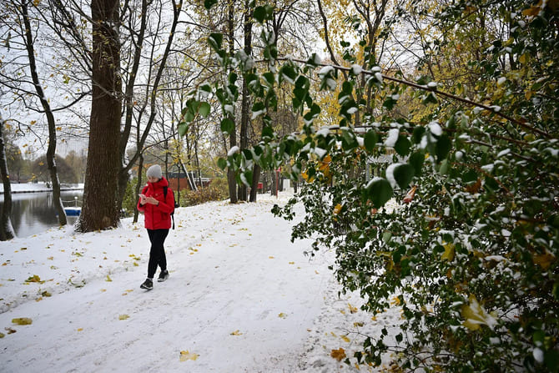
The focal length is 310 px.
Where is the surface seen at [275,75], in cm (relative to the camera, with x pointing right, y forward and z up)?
(-2, 147, 53)

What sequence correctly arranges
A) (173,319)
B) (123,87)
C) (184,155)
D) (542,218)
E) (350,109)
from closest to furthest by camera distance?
1. (350,109)
2. (542,218)
3. (173,319)
4. (123,87)
5. (184,155)

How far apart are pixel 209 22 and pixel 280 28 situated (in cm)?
440

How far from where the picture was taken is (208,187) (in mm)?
22484

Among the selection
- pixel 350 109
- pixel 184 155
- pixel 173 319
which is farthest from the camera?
pixel 184 155

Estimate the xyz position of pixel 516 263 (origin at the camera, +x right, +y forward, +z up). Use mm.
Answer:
(1156, 1498, -375)

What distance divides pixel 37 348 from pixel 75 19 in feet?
28.2

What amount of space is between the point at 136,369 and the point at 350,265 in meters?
2.15

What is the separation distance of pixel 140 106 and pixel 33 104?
3.52 metres

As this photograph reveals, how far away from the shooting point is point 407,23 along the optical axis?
10562 millimetres

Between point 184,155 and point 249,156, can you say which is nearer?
point 249,156

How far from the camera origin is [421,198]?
86.1 inches

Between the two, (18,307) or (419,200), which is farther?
(18,307)

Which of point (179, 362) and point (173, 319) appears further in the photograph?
point (173, 319)

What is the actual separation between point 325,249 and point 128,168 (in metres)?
6.49

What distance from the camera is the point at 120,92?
27.1 ft

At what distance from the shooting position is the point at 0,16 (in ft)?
26.2

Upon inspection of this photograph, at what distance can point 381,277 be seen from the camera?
7.59ft

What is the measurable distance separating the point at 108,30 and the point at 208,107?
8532mm

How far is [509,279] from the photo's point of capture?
1575 millimetres

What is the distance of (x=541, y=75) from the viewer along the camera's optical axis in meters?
2.18

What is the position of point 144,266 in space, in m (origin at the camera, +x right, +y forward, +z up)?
(-2.55, 5.79, -1.51)

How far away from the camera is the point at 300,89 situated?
1.32 m
